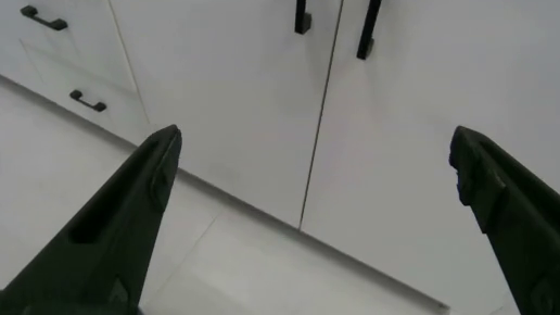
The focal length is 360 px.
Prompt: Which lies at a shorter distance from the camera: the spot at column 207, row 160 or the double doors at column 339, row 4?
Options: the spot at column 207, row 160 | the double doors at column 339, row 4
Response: the double doors at column 339, row 4

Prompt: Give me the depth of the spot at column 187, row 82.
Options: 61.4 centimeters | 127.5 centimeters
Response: 61.4 centimeters

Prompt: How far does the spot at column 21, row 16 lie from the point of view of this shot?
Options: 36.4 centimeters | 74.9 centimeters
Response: 74.9 centimeters

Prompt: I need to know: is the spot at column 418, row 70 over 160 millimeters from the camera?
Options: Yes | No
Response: Yes

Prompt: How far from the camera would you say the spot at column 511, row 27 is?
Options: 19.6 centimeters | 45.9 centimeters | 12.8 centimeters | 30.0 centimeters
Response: 30.0 centimeters

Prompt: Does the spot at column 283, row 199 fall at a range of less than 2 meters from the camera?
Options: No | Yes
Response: Yes

